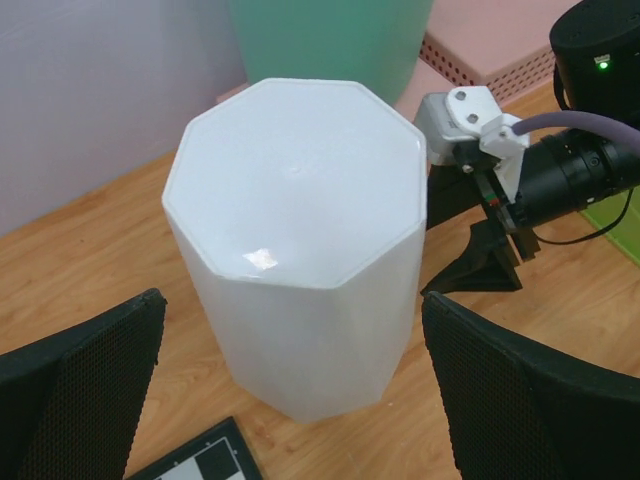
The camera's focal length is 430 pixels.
- pixel (x=484, y=238) depth (inches): 11.9
- pixel (x=299, y=138) depth (inches): 9.6
- pixel (x=457, y=435) camera depth (inches): 4.7
- pixel (x=89, y=180) camera range (inches): 23.3
- camera-to-pixel (x=485, y=459) distance (inches): 4.0
